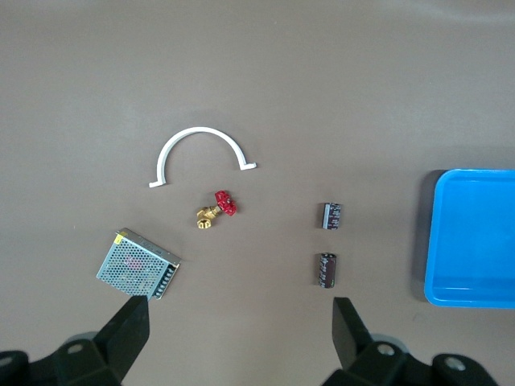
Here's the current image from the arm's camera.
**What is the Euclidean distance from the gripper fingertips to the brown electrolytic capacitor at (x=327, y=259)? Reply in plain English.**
About 0.448 metres from the brown electrolytic capacitor at (x=327, y=259).

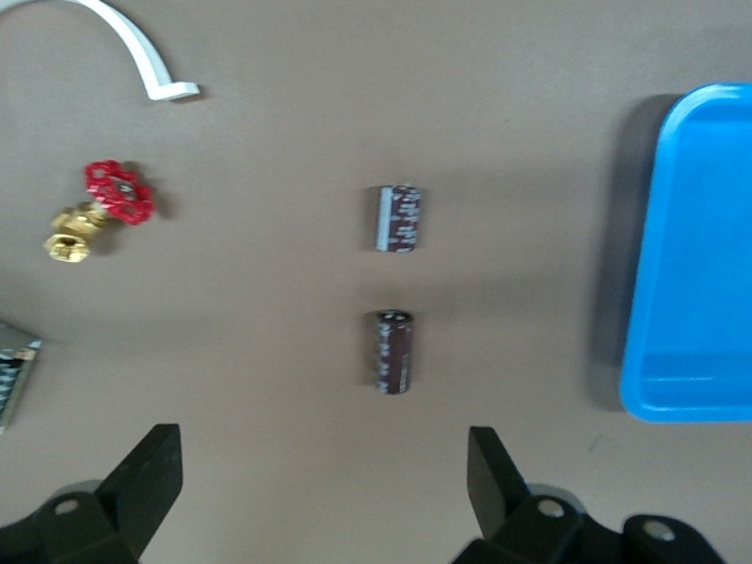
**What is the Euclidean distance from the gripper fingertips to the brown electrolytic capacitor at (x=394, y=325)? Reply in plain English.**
About 0.212 metres from the brown electrolytic capacitor at (x=394, y=325).

